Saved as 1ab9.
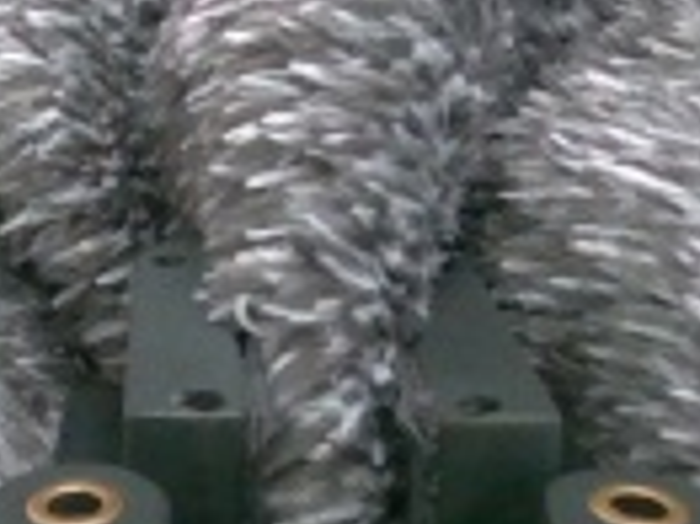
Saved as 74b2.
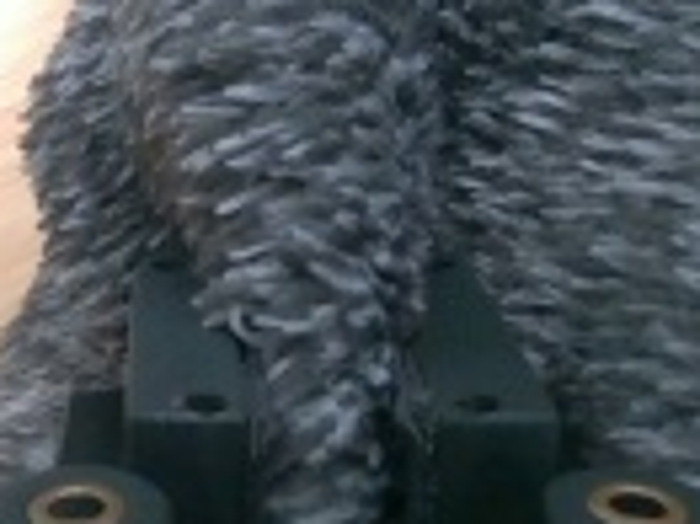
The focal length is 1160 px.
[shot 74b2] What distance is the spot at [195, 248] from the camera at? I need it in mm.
102 mm

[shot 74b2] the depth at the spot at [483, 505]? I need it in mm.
86 mm

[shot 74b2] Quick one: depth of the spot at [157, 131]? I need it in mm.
107 mm

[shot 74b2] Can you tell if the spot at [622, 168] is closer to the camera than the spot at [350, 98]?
no

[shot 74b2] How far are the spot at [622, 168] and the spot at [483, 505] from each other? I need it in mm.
49 mm

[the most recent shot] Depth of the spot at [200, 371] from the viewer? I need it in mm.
89 mm

